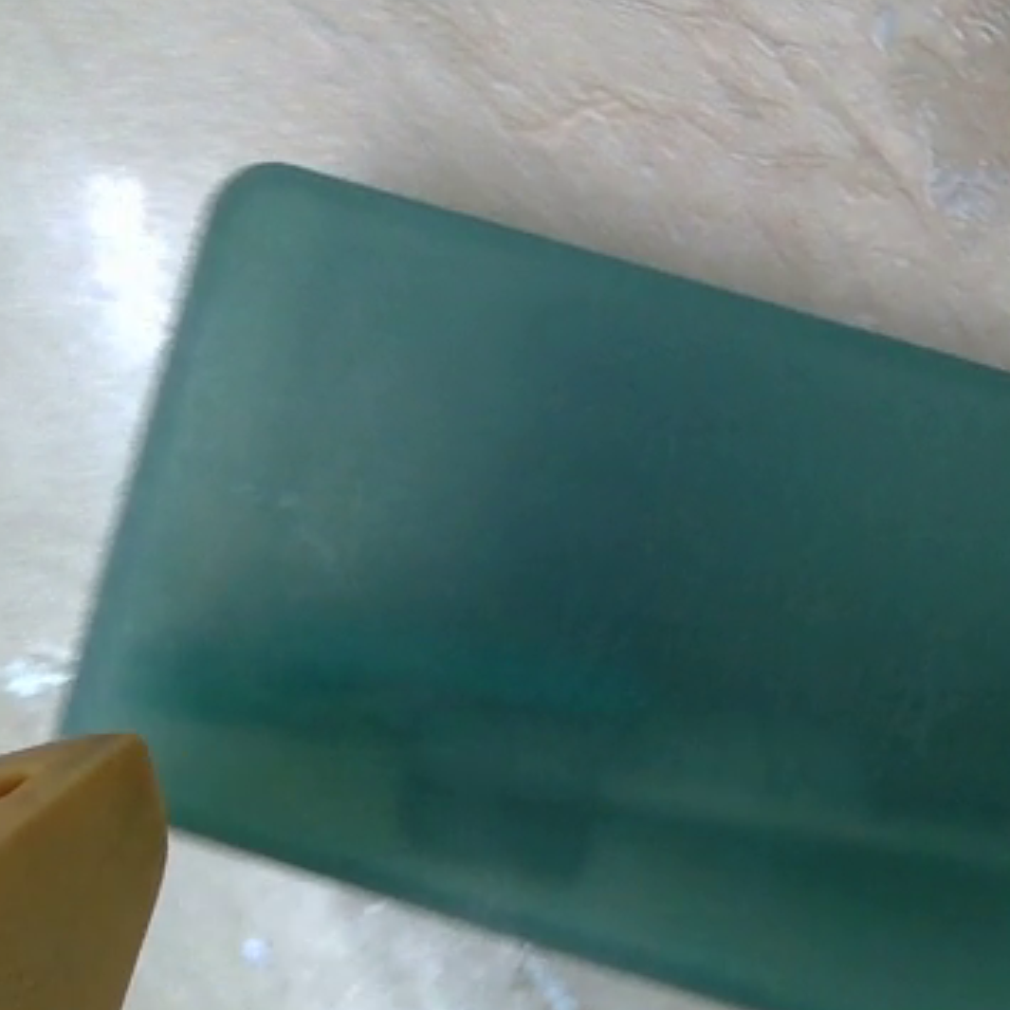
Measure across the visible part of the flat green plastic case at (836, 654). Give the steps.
Actual size ≈ 7.0 cm
Opposite edges: (736, 1006), (923, 352)
Size in pixels = √((923 - 736)² + (1006 - 352)²) = 680 px
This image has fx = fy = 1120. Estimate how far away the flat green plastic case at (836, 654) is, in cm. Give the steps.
Distance from the camera = focal length × actual size / size in pixels = 1120 × 7.0 / 680 = 11.5 cm
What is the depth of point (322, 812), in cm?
11.2
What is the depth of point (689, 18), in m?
0.13
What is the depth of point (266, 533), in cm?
11.1
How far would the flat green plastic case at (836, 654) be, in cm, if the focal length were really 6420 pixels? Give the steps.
Distance from the camera = focal length × actual size / size in pixels = 6420 × 7.0 / 680 = 66.1 cm
